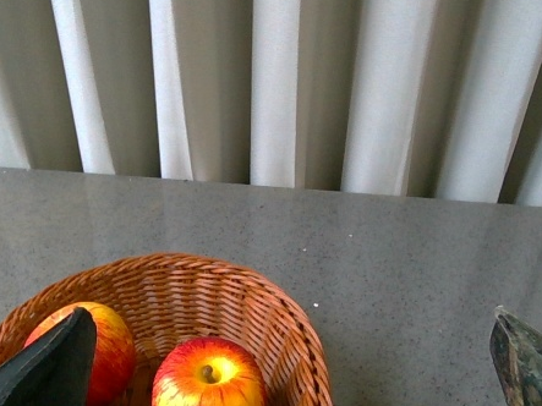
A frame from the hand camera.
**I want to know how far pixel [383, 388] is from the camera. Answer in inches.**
15.5 inches

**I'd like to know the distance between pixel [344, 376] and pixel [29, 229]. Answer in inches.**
16.1 inches

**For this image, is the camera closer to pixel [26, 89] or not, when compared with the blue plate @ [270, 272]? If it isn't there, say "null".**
null

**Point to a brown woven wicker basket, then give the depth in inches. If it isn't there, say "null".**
[300, 351], 12.8 inches

